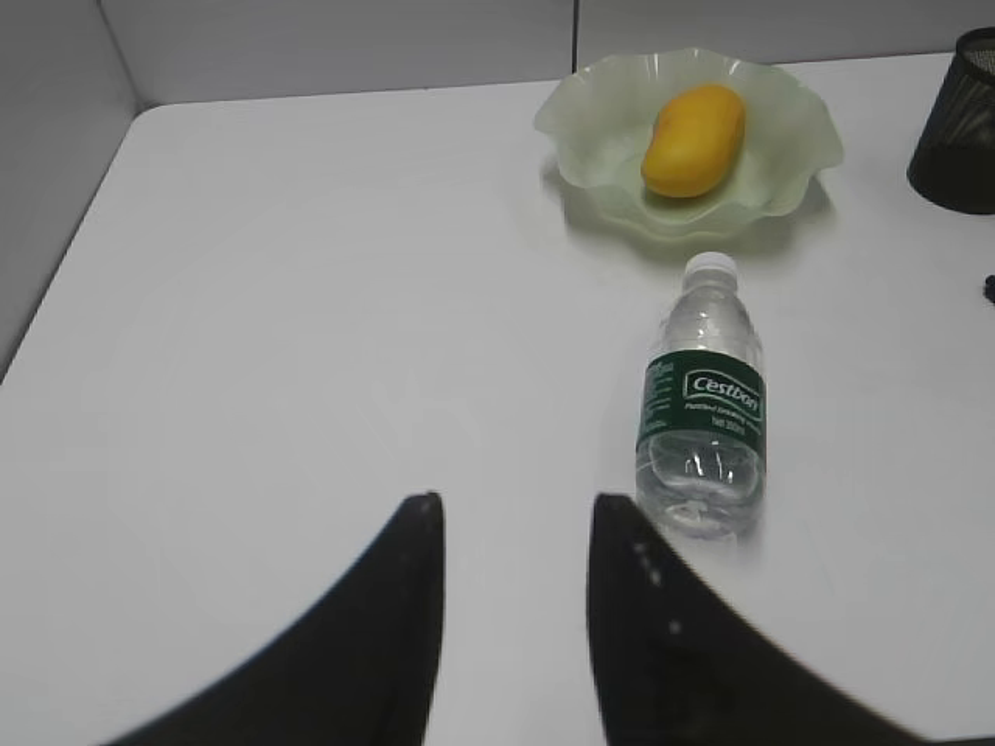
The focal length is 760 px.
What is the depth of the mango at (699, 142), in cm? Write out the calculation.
True size ≈ 6.3 cm
Edge pixels: (655, 128), (736, 155)
Size in pixels = sqrt((736 - 655)^2 + (155 - 128)^2) = 85 px
Distance = focal length * true size / size in pixels = 760 * 6.3 / 85 = 56.3 cm
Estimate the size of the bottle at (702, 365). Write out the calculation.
True size ≈ 16.0 cm
Edge pixels: (699, 537), (704, 254)
Size in pixels = sqrt((704 - 699)^2 + (537 - 254)^2) = 283 px
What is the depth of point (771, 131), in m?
0.584
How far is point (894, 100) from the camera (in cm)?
65.7
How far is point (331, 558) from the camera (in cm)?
38.5
